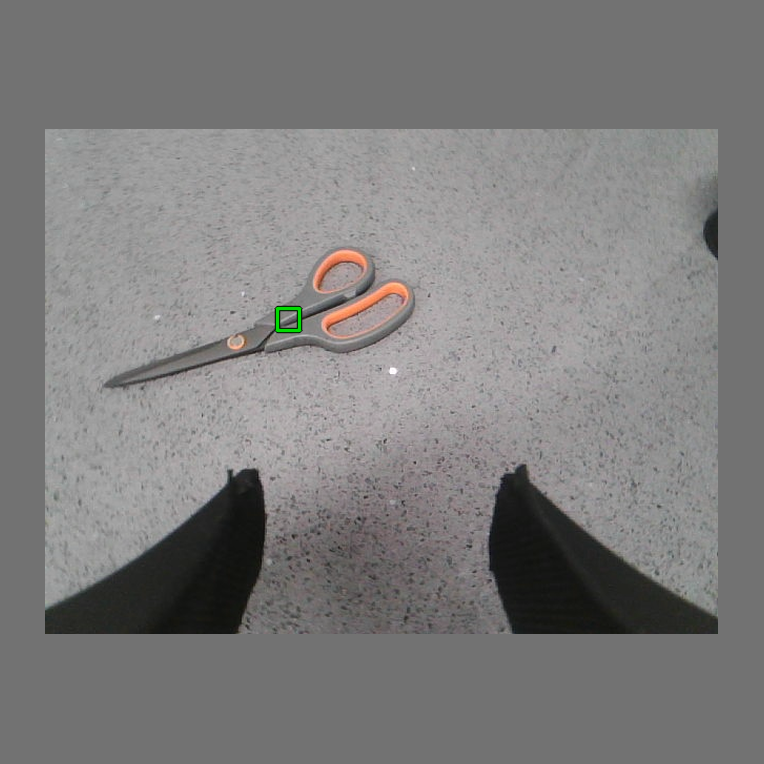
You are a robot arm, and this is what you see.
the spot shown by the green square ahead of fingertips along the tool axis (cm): 22.7
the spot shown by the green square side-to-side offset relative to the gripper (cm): 5.7 left
